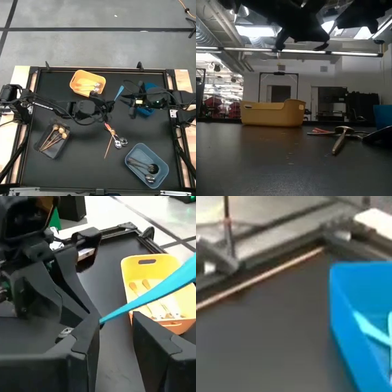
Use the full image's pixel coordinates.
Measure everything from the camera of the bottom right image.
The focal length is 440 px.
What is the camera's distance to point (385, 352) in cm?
43.5

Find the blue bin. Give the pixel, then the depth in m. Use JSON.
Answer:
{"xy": [364, 358], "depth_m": 0.362}

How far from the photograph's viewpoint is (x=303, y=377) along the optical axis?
1.324 ft

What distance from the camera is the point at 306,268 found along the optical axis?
1.850 feet

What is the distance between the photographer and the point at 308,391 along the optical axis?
389mm

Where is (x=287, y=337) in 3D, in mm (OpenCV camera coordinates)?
(-5, 44, 451)

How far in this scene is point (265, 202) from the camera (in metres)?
2.84

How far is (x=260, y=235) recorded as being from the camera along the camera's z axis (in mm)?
2454

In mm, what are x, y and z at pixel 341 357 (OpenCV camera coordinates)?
(47, 62, 428)

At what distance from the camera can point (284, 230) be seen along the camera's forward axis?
8.303 feet

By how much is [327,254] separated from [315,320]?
14.7cm

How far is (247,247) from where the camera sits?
2.33m
